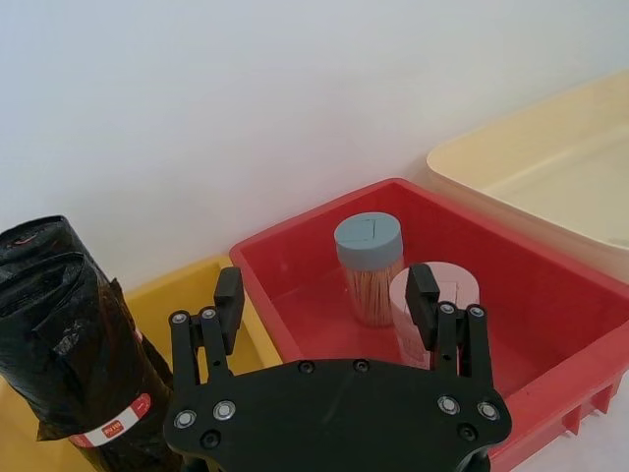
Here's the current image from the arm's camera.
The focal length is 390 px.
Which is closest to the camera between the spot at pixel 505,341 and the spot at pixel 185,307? The spot at pixel 505,341.
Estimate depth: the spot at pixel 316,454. 3.5 inches.
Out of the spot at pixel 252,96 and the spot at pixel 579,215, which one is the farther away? The spot at pixel 579,215.
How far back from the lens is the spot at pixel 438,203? 13.1 inches.
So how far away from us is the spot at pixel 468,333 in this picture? 5.5 inches.
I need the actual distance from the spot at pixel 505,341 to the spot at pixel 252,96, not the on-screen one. 10.8 inches.
